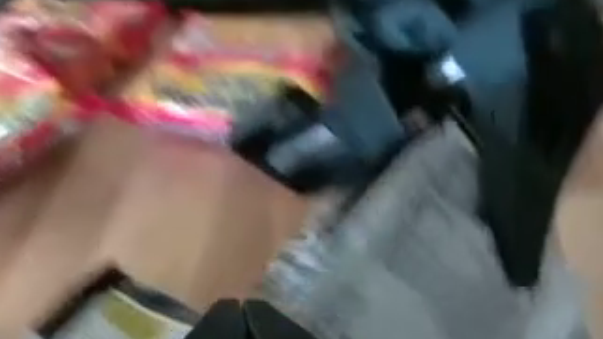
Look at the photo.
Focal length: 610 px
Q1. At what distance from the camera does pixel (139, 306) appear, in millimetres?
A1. Estimated at 237 mm.

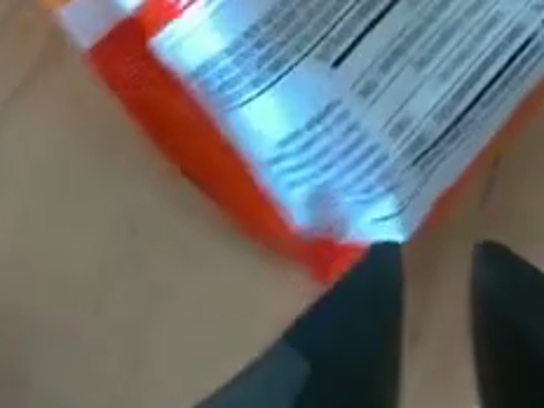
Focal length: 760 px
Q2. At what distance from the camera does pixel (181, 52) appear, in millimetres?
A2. Estimated at 119 mm.

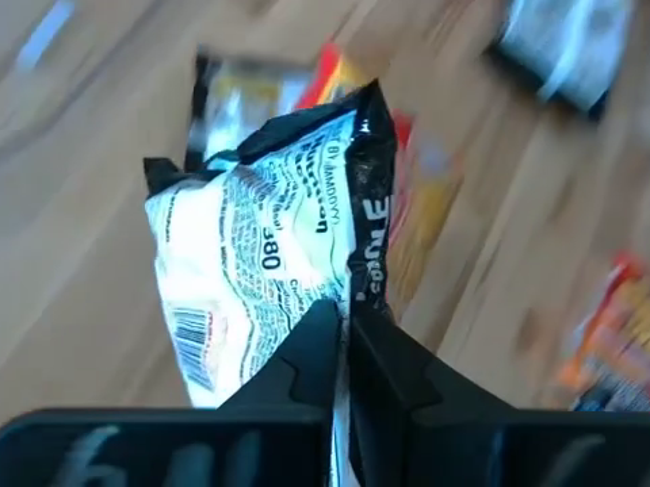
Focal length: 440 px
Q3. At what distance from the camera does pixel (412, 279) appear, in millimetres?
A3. Estimated at 307 mm.

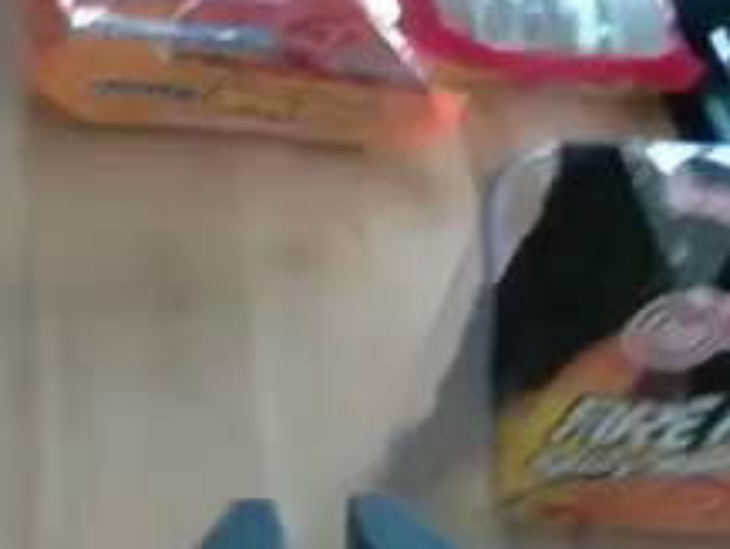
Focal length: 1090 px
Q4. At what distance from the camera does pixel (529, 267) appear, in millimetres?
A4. Estimated at 248 mm.

